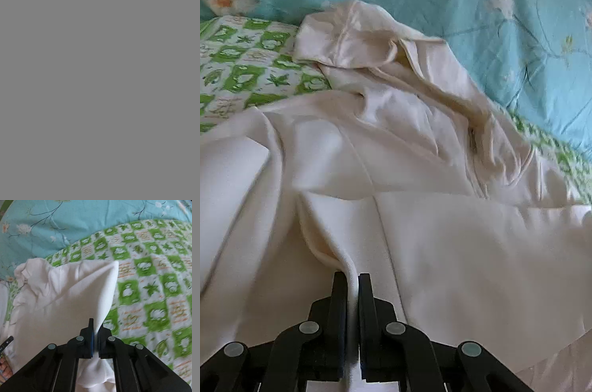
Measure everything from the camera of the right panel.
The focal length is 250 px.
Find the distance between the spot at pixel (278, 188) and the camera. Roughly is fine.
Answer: 13 centimetres
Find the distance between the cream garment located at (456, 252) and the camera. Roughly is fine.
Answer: 18 centimetres
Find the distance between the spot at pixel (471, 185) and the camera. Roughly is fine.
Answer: 24 centimetres
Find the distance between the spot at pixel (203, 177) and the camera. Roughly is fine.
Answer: 9 centimetres
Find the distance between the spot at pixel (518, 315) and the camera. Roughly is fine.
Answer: 17 centimetres
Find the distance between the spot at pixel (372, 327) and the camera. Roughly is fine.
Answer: 8 centimetres
